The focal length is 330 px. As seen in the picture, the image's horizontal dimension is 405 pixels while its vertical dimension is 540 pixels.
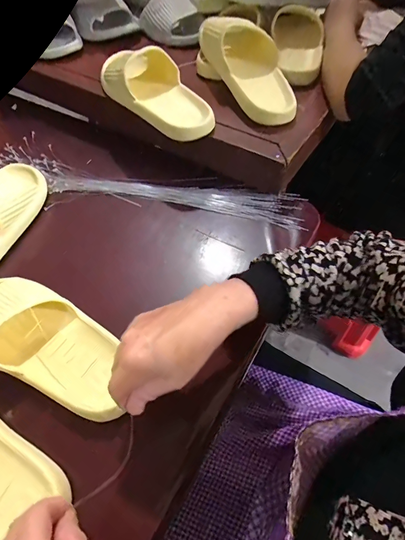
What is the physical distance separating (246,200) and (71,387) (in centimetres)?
35.9

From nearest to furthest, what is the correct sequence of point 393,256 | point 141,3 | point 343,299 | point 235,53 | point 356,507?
point 356,507 < point 393,256 < point 343,299 < point 235,53 < point 141,3

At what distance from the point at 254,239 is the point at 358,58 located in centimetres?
32.4

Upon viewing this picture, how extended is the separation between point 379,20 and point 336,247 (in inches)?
25.55

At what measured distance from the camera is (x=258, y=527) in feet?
1.489

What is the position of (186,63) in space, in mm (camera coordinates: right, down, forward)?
(-31, -398, 635)

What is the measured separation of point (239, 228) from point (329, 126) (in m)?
0.270

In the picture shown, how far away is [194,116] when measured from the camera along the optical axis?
0.508 meters

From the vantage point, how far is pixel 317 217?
522 mm

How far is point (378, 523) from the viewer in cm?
23.7

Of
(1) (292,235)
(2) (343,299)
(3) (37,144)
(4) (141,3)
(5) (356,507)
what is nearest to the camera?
(5) (356,507)

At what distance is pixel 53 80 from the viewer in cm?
64.9

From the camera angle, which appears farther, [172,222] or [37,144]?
[37,144]

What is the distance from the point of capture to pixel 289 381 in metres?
0.602

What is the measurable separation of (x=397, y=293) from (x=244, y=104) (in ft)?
1.218

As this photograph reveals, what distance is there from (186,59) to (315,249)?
20.11 inches

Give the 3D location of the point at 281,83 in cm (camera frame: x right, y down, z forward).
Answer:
(12.9, -30.3, 53.4)

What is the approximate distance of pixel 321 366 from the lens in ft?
3.430

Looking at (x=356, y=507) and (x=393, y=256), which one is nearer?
(x=356, y=507)

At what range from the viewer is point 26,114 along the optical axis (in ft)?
2.334

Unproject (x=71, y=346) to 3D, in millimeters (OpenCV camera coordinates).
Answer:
(-155, 90, 390)

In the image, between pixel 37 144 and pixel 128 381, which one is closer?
pixel 128 381

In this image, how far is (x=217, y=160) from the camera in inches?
20.66
